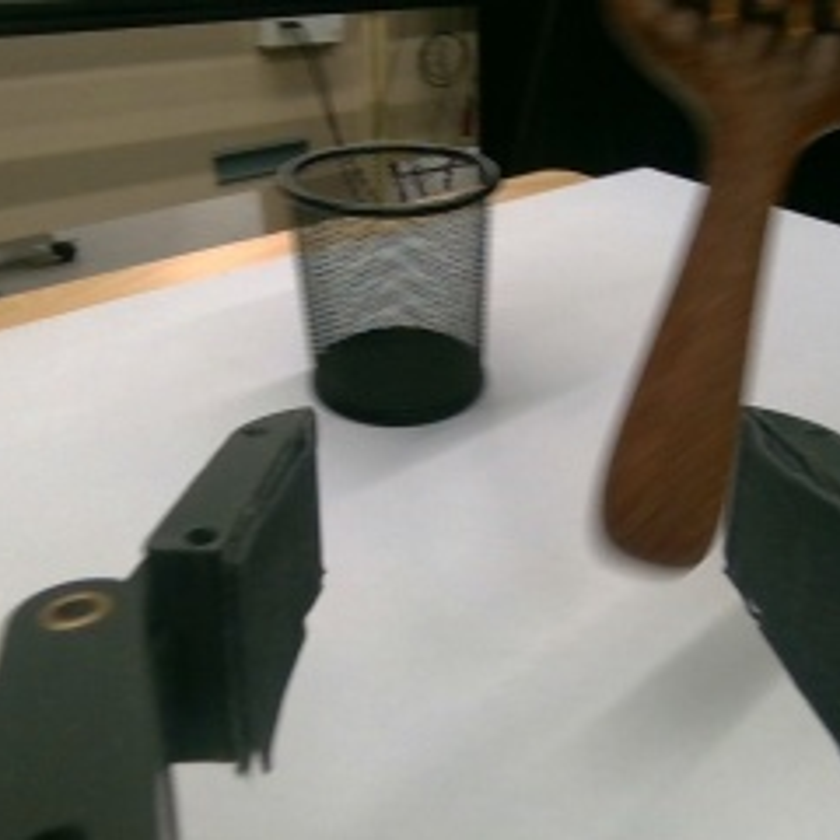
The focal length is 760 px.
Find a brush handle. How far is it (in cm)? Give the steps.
Position in the image: (677, 428)
Edges: (649, 557), (746, 145)
Apparent size = √((746 − 649)² + (557 − 145)²) = 423 px
Physical size ≈ 9.7 cm
Depth = focal length × physical size / apparent size = 760 × 9.7 / 423 = 17.4 cm
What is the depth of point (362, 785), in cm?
19.2
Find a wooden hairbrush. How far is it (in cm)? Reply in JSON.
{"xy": [782, 68], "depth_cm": 16.9}
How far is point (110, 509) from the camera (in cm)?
28.0
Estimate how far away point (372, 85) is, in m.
1.582
